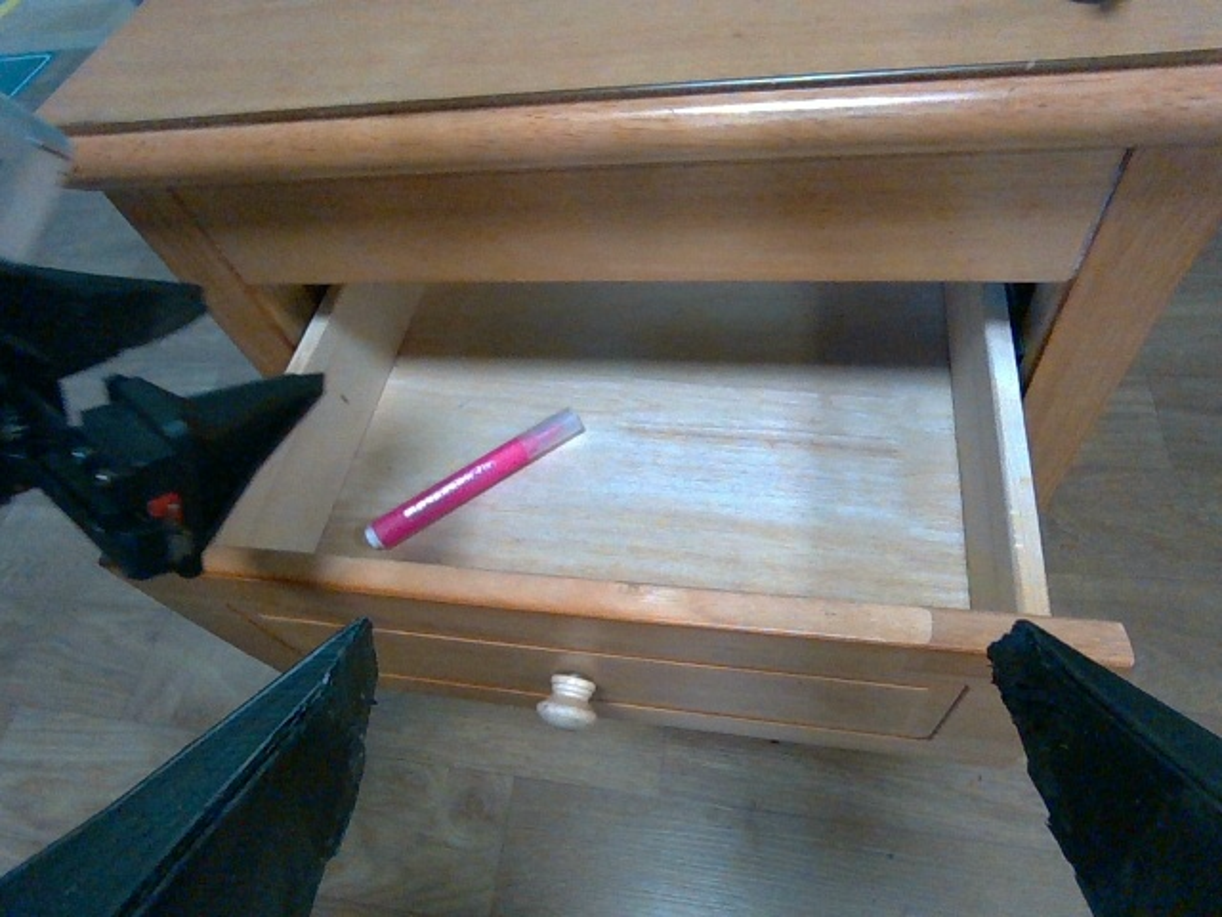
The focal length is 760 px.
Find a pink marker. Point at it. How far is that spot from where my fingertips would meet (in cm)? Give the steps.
Where the fingertips would meet: pixel (671, 638), depth ≈ 10.0 cm
Pink marker: pixel (474, 480), depth ≈ 41.0 cm
Forward = object depth - fingertip depth = 41.0 - 10.0 = 31.0 cm
Right of the fingertips ≈ -8.2 cm
Down from the fingertips ≈ -1.6 cm
Straight-line distance = √(forward² + right² + down²) = √(31.0² + (-8.2)² + (-1.6)²) = 32.1 cm
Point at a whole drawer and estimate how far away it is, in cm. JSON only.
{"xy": [669, 608], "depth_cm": 24.8}
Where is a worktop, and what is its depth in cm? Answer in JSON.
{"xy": [575, 46], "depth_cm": 27.1}
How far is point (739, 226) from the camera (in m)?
0.290
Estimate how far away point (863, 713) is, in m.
0.288
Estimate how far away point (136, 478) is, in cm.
20.7
